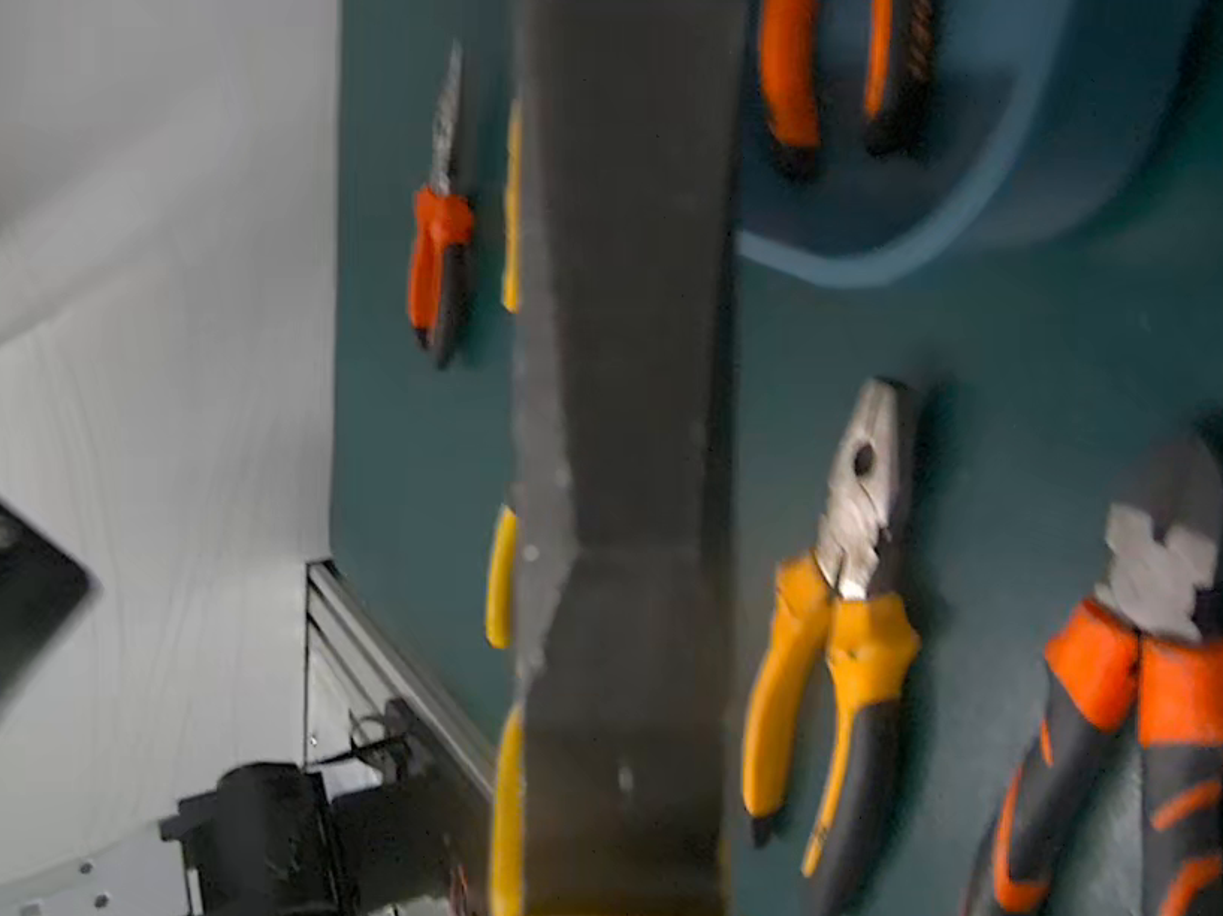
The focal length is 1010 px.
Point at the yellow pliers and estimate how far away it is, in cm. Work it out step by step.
Position in the image: (836, 616)
Opposite edges: (769, 640), (909, 663)
Size in the image = sqrt((909 - 769)**2 + (663 - 640)**2) = 142 px
Physical size ~ 4.5 cm
Distance from the camera = focal length * physical size / size in the image = 1010 * 4.5 / 142 = 32.0 cm
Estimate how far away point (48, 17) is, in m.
0.659
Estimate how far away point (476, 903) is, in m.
0.523
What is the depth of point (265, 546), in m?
0.804
